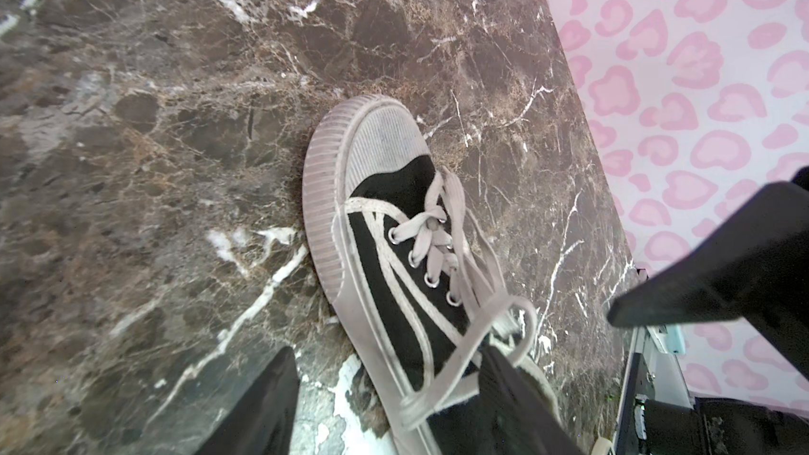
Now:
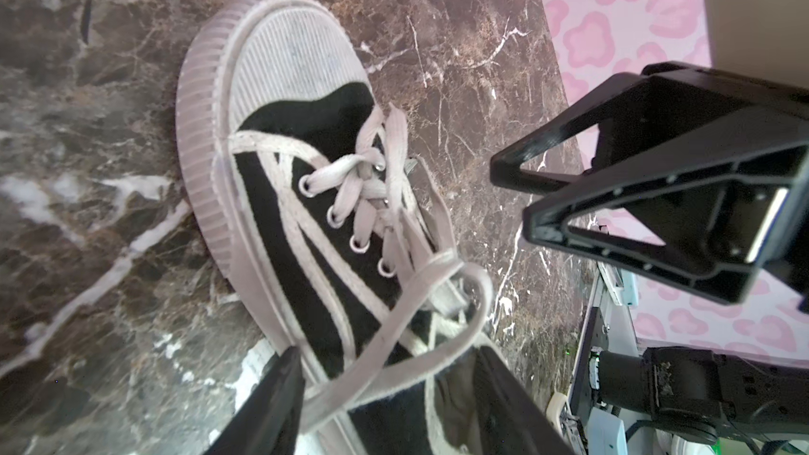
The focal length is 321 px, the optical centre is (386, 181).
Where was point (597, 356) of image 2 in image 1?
[642, 404]
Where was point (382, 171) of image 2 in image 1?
[445, 224]
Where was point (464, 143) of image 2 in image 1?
[500, 192]
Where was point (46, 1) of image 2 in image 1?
[231, 114]
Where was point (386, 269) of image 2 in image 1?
[453, 299]
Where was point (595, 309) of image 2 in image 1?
[638, 355]
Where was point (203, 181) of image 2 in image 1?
[323, 232]
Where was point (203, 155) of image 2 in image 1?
[326, 214]
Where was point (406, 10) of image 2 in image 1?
[450, 85]
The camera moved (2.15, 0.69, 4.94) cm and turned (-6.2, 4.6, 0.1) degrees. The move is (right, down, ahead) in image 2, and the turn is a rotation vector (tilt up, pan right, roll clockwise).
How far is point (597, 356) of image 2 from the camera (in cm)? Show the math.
Match in image 1: (642, 404)
Lens distortion: small, but non-square pixels can throw off triangulation
Depth ≈ 45.1 cm
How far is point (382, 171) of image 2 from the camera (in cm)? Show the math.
Match in image 1: (445, 224)
Lens distortion: small
Corrected for the turn = (445, 224) rotated by (6.2, -4.6, -0.1) degrees = (418, 189)
Disparity in x = 418 - 382 = 36 px
Pixels from centre = 418 - 386 = 32 px
Depth = (focal length * move right - pixels from centre * move ahead) / disparity = (321 * 2.15 - 32 * 4.94) / 36 = (690.15 - 158.08) / 36 = 532.07 / 36 = 14.8 cm
